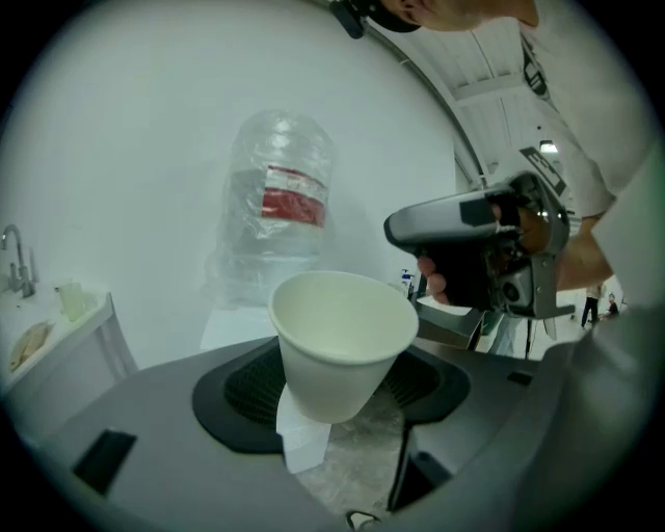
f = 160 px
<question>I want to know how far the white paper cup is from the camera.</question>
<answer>9.2 cm</answer>
